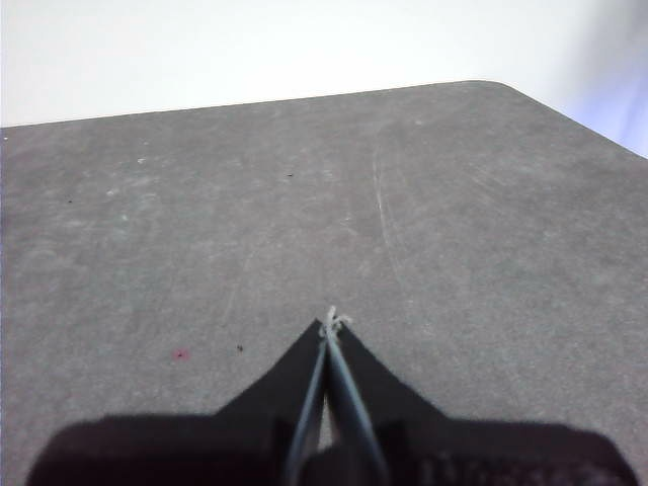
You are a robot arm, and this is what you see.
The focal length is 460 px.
The z-distance from the camera to pixel 319,57 is 68.9 cm.
The depth at pixel 353,101 is 72.0 cm.
Measured from the camera, pixel 260,75 is 69.0 cm away.
The camera sees pixel 574,332 at a depth of 29.0 cm.
The camera's distance to pixel 519,133 comes out to 57.5 cm.
Between pixel 464,48 and pixel 591,167, the one that comes first in depth is pixel 591,167.
